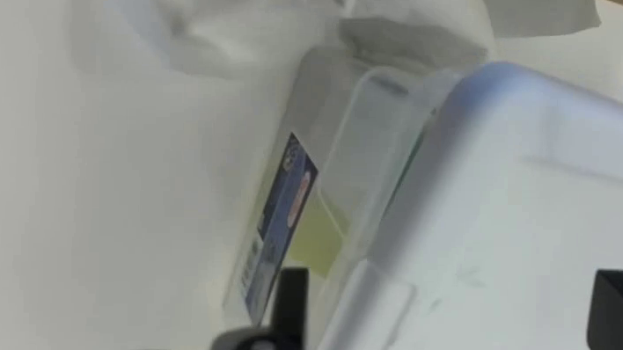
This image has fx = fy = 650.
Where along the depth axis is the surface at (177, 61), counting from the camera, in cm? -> 27.8 cm
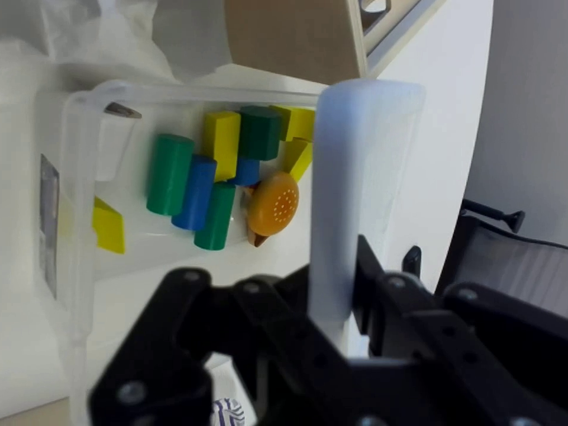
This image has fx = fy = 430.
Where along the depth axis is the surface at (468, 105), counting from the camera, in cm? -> 88.0 cm
